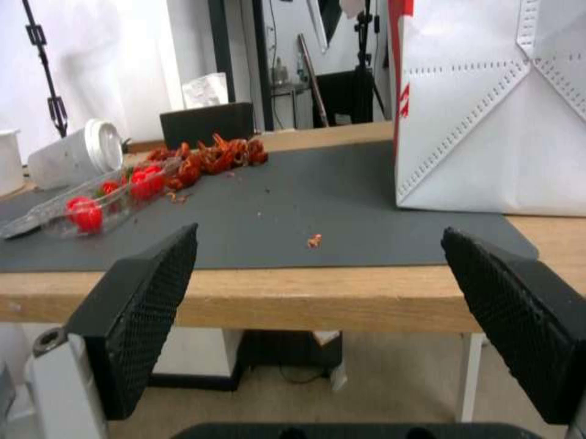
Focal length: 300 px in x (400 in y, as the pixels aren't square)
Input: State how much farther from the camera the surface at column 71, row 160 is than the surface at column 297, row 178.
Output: 4.4 inches
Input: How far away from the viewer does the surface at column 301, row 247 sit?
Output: 9.8 inches
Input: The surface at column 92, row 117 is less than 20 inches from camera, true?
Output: no
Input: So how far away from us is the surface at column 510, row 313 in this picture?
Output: 3.3 inches
